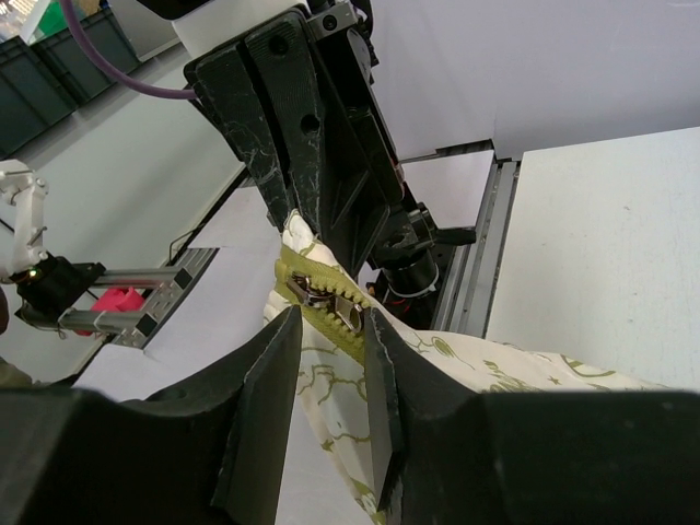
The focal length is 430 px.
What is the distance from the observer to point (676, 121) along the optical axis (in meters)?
0.59

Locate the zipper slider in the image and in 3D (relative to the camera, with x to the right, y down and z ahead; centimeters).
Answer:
(317, 293), at (-1.3, 1.0, 16.8)

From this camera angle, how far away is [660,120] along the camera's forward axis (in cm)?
59.9

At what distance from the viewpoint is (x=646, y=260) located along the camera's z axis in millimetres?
449

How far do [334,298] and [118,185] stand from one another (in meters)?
2.42

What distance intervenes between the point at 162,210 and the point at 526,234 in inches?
90.42

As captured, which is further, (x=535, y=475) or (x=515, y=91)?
(x=515, y=91)

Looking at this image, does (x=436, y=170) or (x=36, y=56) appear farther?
(x=36, y=56)

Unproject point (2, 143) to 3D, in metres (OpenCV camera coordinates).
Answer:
(-1.451, -0.522, 1.768)

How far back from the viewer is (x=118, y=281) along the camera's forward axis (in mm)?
870

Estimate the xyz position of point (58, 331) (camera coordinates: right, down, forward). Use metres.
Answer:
(-0.599, 0.129, 0.869)

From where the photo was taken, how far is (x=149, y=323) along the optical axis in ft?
2.40

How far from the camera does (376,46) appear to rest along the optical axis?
0.67m

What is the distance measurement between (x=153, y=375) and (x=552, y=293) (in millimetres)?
568

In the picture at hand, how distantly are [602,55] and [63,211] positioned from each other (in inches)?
87.27

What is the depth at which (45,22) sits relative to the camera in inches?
74.51

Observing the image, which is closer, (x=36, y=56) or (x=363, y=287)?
(x=363, y=287)

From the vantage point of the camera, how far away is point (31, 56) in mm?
1844
